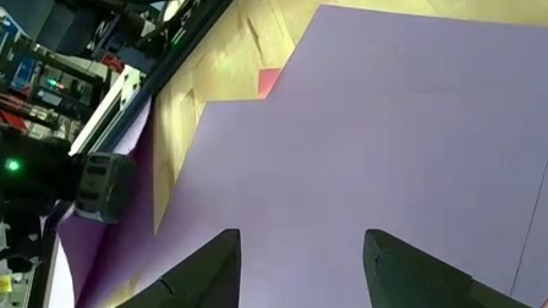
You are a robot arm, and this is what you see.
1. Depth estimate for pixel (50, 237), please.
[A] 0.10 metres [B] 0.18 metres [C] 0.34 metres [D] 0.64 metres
D
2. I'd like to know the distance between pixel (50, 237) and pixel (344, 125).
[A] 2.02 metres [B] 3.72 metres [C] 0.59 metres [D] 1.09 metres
C
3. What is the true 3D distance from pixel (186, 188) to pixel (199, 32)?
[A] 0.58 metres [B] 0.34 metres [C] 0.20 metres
C
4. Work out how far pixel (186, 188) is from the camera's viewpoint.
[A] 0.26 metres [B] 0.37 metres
B
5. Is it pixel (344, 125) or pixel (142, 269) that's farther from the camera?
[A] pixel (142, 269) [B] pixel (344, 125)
A
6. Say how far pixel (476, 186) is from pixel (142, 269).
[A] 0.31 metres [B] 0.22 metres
A
